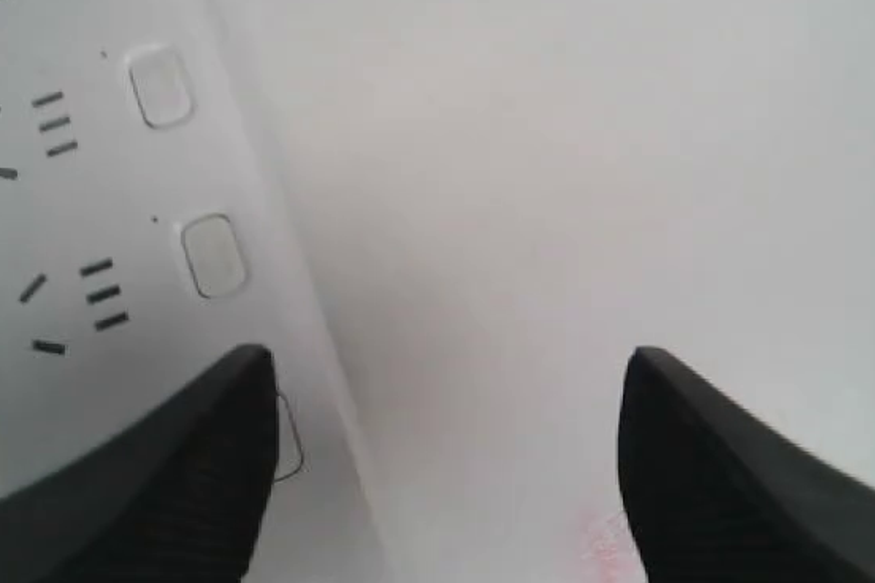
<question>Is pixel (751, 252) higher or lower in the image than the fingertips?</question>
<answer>higher</answer>
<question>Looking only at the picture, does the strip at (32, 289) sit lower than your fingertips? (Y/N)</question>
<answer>N</answer>
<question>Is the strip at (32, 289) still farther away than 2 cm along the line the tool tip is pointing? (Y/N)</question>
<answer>Y</answer>
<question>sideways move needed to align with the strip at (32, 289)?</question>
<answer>left: 9.0 cm</answer>
